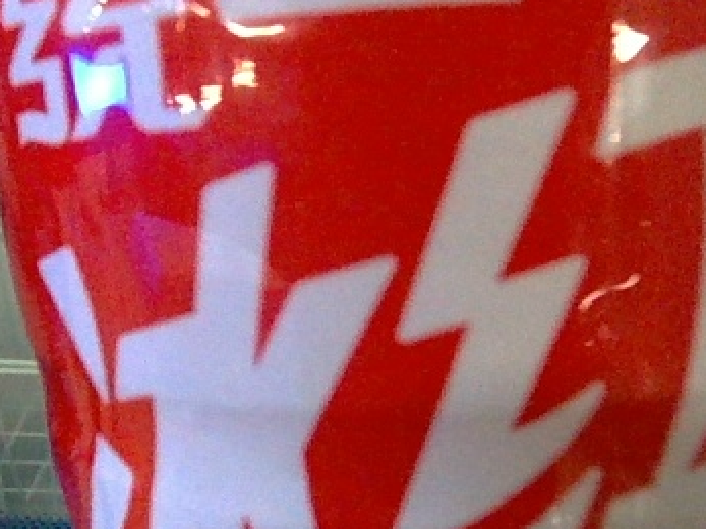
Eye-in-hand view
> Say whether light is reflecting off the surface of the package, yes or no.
Yes, bright reflections show on its glossy surface.
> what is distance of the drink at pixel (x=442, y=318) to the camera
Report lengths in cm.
~6.3cm.
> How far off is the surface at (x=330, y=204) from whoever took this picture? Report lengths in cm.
~6.3cm.
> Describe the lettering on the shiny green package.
The shiny package is red, not green, and it has large, angular white Chinese characters on it.
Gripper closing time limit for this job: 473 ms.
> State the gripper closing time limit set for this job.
The gripper closing time limit is 473 ms.
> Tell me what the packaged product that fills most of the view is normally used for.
It looks like a packaged iced tea, which is normally for drinking.
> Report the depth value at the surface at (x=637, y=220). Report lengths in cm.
~6.5cm.
